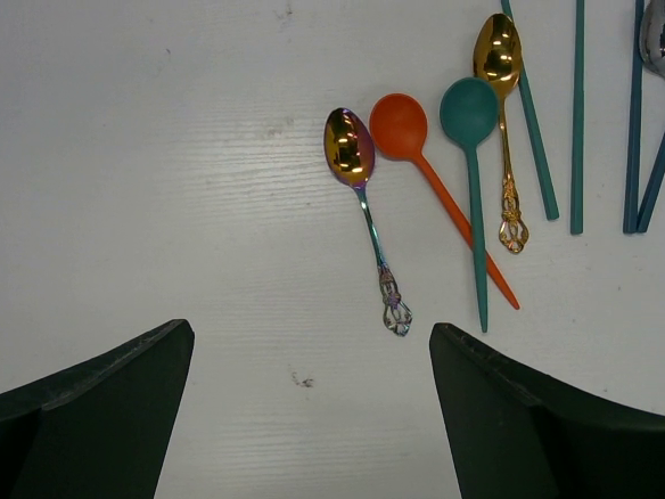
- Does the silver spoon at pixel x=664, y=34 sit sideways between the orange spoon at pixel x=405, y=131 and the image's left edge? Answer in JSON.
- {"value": "no"}
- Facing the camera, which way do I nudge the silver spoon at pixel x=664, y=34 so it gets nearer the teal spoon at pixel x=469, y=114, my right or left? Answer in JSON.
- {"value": "right"}
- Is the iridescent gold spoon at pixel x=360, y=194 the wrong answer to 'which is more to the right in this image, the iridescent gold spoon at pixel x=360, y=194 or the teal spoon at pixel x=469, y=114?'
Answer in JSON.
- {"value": "yes"}
